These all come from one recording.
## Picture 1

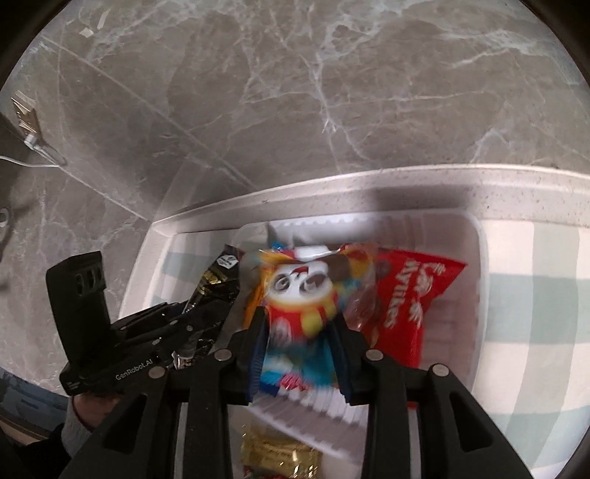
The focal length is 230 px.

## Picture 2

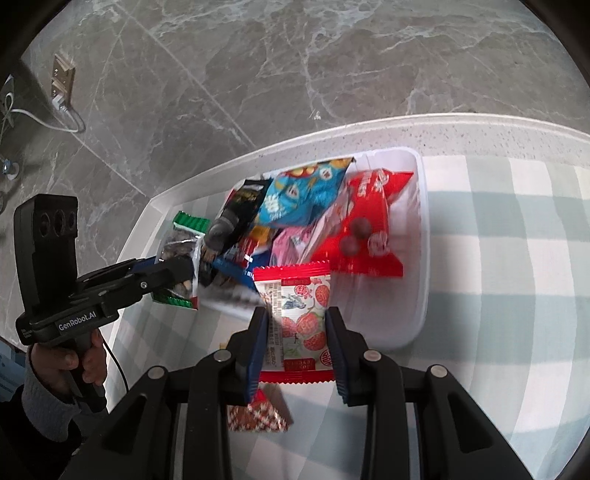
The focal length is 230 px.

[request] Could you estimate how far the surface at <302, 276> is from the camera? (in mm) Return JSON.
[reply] {"result_mm": 129}
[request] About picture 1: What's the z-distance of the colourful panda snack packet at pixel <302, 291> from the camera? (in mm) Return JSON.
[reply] {"result_mm": 98}
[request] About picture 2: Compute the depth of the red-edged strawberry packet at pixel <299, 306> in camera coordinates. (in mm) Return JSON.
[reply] {"result_mm": 117}
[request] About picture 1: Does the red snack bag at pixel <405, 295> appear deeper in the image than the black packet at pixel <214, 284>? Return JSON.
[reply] {"result": false}
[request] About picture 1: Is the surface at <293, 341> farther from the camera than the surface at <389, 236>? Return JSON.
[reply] {"result": false}
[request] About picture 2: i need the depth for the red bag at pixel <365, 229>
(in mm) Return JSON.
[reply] {"result_mm": 164}
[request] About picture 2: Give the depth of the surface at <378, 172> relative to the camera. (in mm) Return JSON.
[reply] {"result_mm": 179}
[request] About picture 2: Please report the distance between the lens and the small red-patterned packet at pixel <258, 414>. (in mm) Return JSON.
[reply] {"result_mm": 157}
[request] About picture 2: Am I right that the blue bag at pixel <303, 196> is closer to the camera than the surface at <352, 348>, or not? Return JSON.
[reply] {"result": false}
